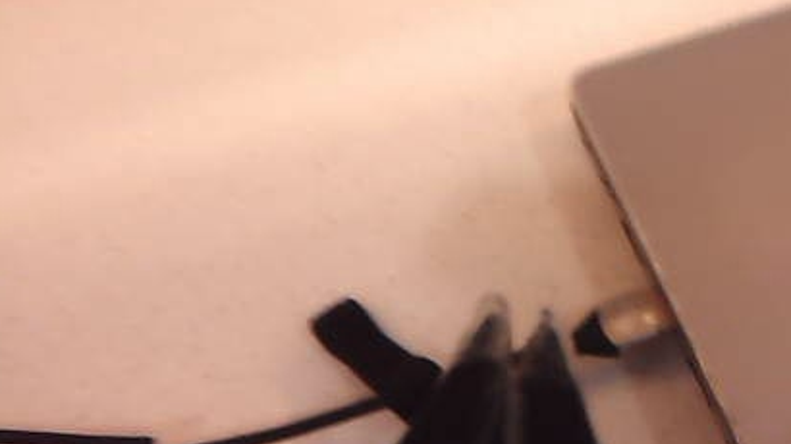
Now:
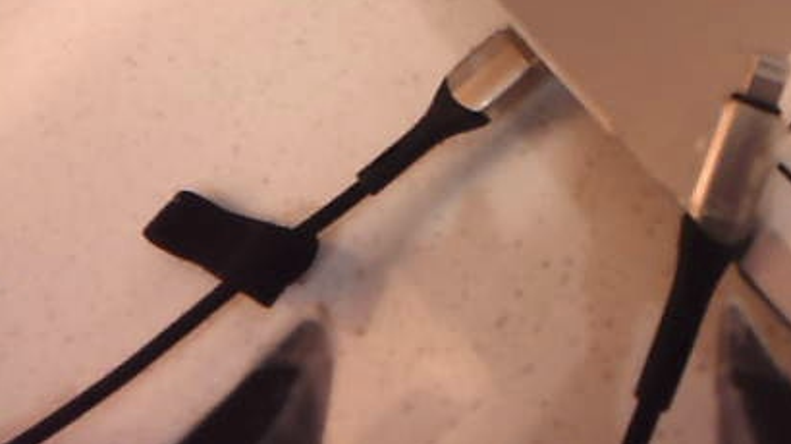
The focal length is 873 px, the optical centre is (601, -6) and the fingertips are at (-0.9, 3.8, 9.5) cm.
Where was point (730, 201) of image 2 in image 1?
out of view
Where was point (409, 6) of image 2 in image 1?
[562, 228]
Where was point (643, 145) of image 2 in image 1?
[750, 439]
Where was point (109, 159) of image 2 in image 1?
[279, 238]
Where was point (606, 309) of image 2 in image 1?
out of view
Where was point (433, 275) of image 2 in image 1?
out of view
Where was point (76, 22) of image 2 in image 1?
[278, 113]
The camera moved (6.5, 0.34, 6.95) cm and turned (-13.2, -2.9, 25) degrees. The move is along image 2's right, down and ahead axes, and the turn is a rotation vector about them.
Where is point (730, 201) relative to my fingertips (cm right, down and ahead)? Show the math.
Match in image 1: out of view, so can't triangulate
Depth ≈ 12.2 cm
Right of the camera = (x - centre x) × depth / focal length = (730 - 601) × 12.2 / 873 = 1.8 cm
Down from the camera = (y - centre y) × depth / focal length = (201 - (-6)) × 12.2 / 873 = 2.9 cm
Offset = (right, down, depth) - fingertips = (1.8, 2.9, 12.2) - (-0.9, 3.8, 9.5) = (2.7, -0.9, 2.7) cm
Between the fingers? no
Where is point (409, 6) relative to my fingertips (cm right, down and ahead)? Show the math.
Match in image 1: (562, 228)
Lens distortion: small
Corrected for the turn = (562, 228) rotated by (13.2, 2.9, -25) degrees = (662, 13)
Parallax in x = 662 - 409 = 253 px
Pixels from centre = 662 - 601 = 61 px
Depth = (focal length × move right - pixels from centre × move ahead) / parallax = (873 × 6.5 - 61 × 6.95) / 253 = (5674.5 - 423.95) / 253 = 5250.55 / 253 = 20.8 cm
Right of the camera = (x - centre x) × depth / focal length = (409 - 601) × 20.8 / 873 = -4.6 cm
Down from the camera = (y - centre y) × depth / focal length = (6 - (-6)) × 20.8 / 873 = 0.3 cm
Offset = (right, down, depth) - fingertips = (-4.6, 0.3, 20.8) - (-0.9, 3.8, 9.5) = (-3.7, -3.5, 11.3) cm
Between the fingers? no
